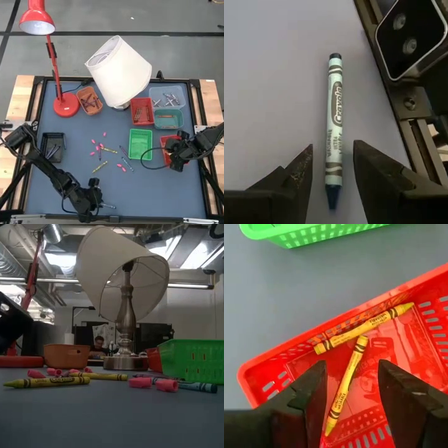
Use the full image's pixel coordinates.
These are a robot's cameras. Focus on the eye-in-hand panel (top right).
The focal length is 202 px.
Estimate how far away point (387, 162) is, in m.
0.077
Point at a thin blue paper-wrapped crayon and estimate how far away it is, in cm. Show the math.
Location: (333, 127)
Endpoints: (333, 53), (333, 209)
Span in pixels = 209 - 53 = 156 px
Physical span ≈ 9.0 cm
Distance = focal length × physical span / span in pixels = 202 × 9.0 / 156 = 11.7 cm
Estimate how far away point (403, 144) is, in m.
0.122
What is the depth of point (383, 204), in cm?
6.8
